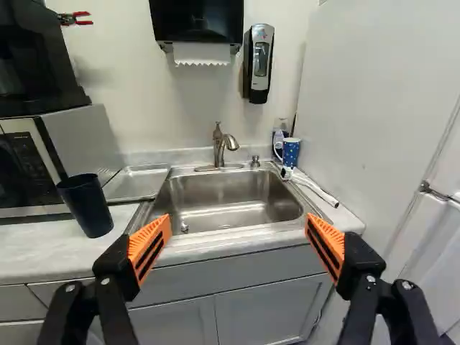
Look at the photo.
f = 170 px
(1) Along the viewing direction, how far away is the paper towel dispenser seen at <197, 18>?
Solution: 488 mm
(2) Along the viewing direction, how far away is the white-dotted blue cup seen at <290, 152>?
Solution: 790 mm
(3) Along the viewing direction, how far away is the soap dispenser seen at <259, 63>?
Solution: 671 mm
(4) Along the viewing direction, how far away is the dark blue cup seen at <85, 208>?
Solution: 406 mm
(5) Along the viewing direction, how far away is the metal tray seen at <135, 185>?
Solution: 694 mm
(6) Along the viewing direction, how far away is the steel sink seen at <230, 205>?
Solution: 852 mm
